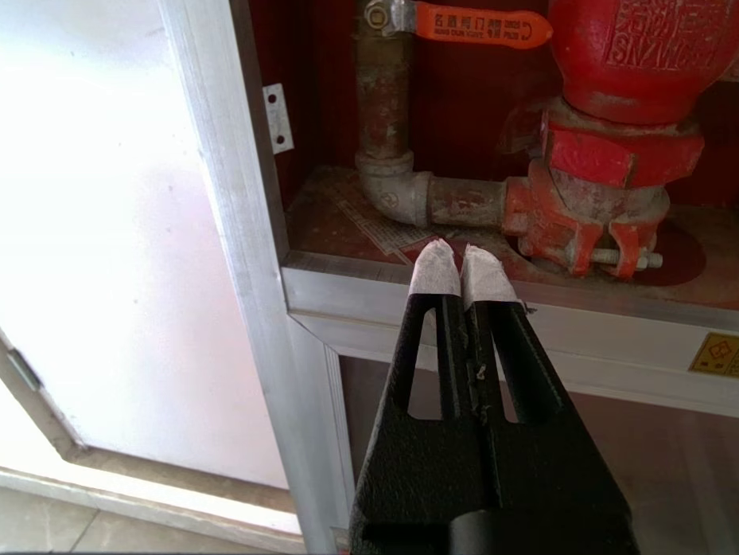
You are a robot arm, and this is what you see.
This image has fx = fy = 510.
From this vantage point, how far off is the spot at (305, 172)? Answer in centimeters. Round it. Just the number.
44
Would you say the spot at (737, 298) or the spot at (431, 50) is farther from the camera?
spot at (431, 50)
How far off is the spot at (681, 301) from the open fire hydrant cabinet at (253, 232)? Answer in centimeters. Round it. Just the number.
27
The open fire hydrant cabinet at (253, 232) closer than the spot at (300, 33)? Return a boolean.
true
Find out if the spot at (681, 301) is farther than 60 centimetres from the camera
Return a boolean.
false
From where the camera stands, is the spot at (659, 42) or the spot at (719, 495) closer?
spot at (659, 42)
